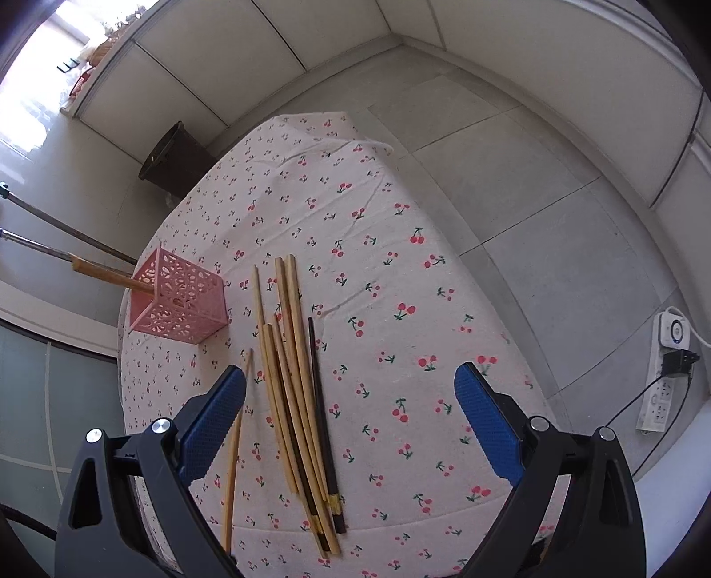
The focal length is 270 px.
1. Is point x=459, y=141 nearer to the camera than point x=178, y=299, or the other way round?
point x=178, y=299
2. Give me the range from the camera to point x=462, y=326.
18.9 cm
3. how far away is point x=457, y=225 from the camera in this shot
49.1 cm
